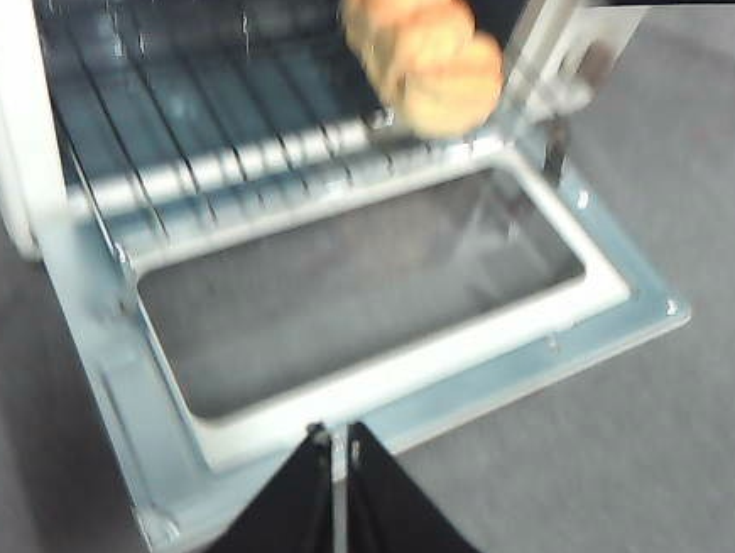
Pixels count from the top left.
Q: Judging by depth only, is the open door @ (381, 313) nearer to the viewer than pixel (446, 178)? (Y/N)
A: Y
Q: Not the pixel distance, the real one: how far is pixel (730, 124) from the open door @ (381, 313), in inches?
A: 12.9 in
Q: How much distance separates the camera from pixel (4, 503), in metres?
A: 0.323 m
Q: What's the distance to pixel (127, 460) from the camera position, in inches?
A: 12.0 in
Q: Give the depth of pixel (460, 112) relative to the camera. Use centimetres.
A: 37.4 cm
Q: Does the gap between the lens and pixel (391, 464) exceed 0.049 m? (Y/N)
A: Y
